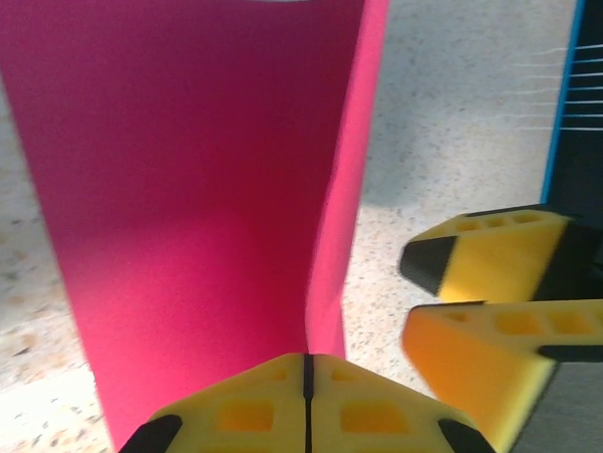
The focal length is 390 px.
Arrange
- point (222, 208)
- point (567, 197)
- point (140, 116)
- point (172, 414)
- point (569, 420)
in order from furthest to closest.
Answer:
1. point (567, 197)
2. point (222, 208)
3. point (140, 116)
4. point (569, 420)
5. point (172, 414)

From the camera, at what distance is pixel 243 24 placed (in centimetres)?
12.8

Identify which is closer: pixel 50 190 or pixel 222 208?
pixel 50 190

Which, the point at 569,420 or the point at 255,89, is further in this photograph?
the point at 255,89

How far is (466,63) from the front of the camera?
269 millimetres

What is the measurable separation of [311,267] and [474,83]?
0.678 feet

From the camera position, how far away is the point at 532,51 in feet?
1.243

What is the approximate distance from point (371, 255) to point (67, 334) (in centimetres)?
15.5

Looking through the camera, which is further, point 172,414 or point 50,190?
point 50,190

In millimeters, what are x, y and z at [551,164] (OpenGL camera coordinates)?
(355, 88, -548)

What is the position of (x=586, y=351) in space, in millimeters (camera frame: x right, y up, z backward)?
(63, -28, -85)

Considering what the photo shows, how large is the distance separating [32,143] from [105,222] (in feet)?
0.086

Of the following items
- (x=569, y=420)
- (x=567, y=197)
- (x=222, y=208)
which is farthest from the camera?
(x=567, y=197)

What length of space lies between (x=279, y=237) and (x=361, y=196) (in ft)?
0.211

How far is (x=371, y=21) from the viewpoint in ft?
0.581

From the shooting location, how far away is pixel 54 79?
0.094 metres

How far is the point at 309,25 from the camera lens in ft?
0.488

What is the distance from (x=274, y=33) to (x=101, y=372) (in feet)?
0.407

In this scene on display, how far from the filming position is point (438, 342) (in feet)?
0.350

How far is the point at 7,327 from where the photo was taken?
96mm

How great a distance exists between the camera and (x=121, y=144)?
0.353ft

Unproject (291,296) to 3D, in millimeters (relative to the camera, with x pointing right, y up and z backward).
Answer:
(-4, -30, -165)

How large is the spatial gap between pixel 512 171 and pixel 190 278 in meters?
0.377
